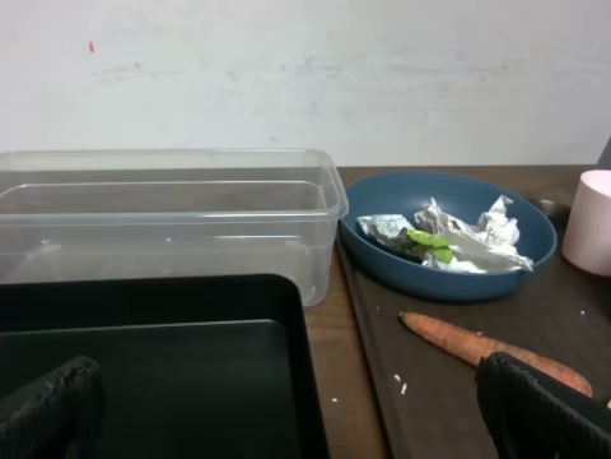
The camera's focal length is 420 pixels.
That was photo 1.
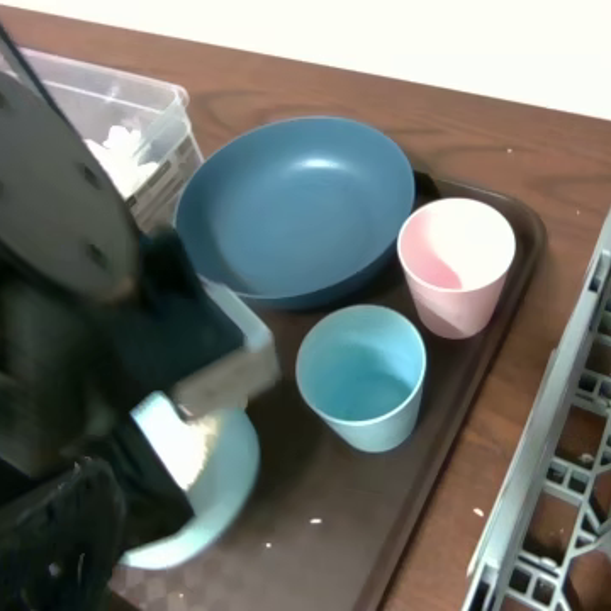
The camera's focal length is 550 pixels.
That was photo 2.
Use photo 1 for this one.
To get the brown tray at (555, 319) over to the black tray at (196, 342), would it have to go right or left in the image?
Left

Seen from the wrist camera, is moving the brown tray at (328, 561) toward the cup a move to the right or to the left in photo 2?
Right

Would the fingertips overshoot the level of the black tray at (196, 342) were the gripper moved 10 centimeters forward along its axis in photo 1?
Nope

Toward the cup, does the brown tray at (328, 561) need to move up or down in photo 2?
Up

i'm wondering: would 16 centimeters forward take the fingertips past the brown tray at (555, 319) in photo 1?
Nope

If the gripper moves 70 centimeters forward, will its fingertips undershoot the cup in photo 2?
Nope

